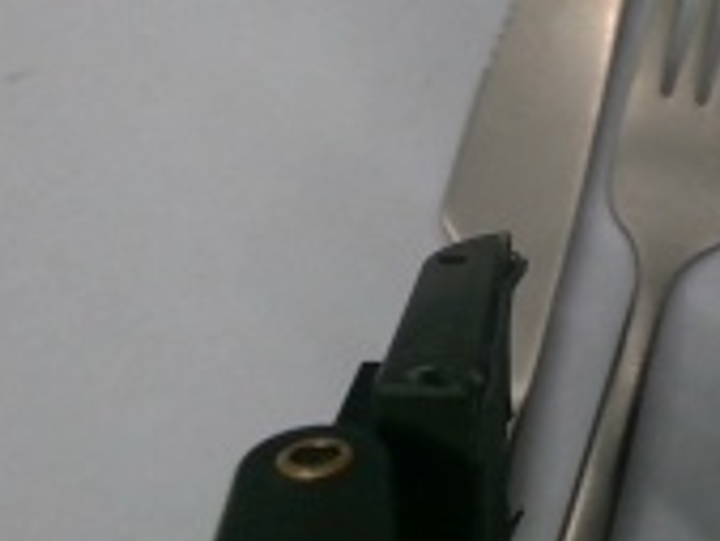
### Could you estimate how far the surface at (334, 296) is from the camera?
15.0 cm

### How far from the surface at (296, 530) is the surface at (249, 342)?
8.9 cm

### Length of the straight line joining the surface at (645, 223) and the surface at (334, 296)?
5.0 cm

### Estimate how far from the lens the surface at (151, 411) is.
15.2 cm

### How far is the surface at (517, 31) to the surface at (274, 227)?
5.1 cm

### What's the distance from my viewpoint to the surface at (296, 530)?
6.3 cm

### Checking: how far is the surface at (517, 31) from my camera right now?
15.1 cm

